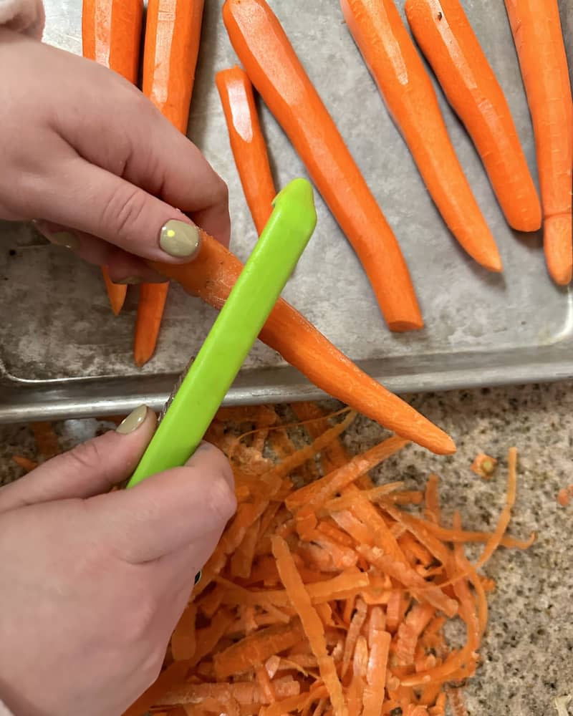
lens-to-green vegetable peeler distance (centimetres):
30.8
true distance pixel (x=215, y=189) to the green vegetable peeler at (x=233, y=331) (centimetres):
7.8
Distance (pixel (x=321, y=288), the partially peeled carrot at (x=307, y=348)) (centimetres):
7.4
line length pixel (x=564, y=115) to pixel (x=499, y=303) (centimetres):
9.6
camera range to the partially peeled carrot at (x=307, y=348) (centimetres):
37.9
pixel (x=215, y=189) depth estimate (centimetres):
35.9
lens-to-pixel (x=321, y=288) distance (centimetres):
44.7
